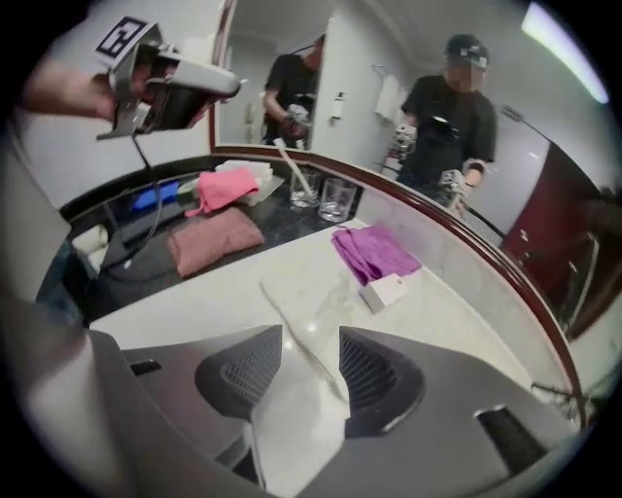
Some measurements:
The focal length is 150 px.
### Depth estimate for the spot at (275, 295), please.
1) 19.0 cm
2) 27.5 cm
1)

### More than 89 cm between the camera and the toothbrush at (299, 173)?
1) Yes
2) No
2)

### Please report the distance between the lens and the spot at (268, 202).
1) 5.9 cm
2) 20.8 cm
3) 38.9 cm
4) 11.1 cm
3)

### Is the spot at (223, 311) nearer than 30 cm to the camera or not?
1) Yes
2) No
1)

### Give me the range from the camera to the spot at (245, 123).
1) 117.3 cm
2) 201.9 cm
1)

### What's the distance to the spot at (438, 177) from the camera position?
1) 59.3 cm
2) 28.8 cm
1)

